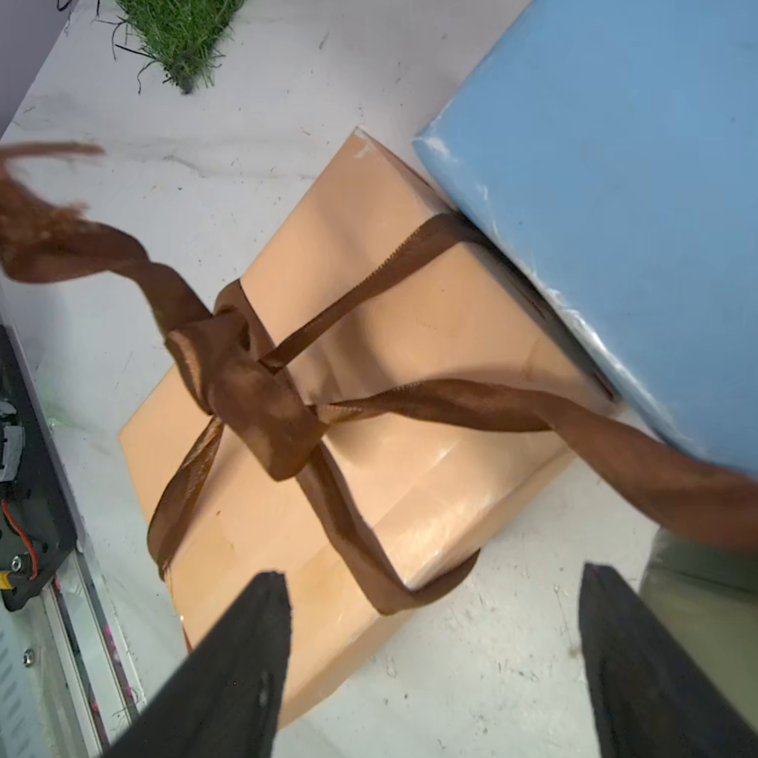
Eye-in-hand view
how far forward must the claw go to be level with the brown ribbon bow
0.6 inches
Which way and how far, horizontally and vertically, to line the fingers up with the brown ribbon bow?
right: 2.3 inches, up: 0.3 inches
